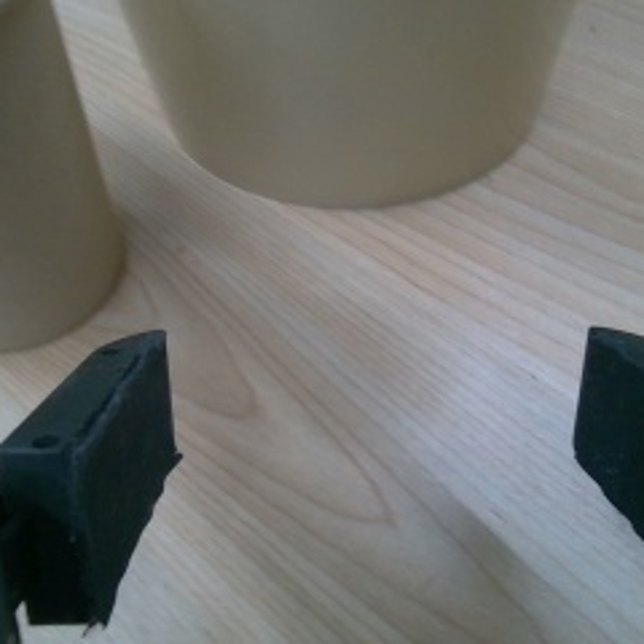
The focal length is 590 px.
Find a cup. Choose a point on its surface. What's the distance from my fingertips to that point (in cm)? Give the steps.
Where the fingertips would meet: at (369, 355), depth ≈ 11.2 cm
Cup: at (347, 100), depth ≈ 14.3 cm
Forward = object depth − fingertip depth = 14.3 − 11.2 = 3.1 cm
Right of the fingertips ≈ -0.3 cm
Down from the fingertips ≈ -6.1 cm
Total distance = √(forward² + right² + down²) = √(3.1² + (-0.3)² + (-6.1)²) = 6.8 cm
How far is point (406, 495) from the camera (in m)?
0.126
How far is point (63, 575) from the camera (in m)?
0.062
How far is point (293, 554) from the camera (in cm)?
12.0
